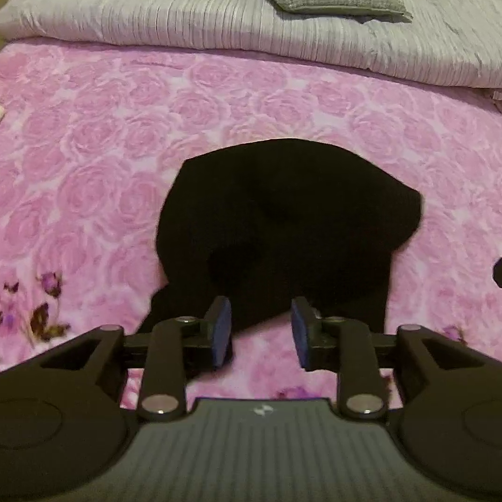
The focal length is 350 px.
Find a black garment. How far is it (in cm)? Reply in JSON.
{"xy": [260, 224], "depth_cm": 47.9}
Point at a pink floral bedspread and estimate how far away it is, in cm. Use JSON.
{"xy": [41, 251], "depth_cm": 47.7}
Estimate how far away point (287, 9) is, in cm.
74.8
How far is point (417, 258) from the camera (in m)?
0.55
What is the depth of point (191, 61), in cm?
78.5
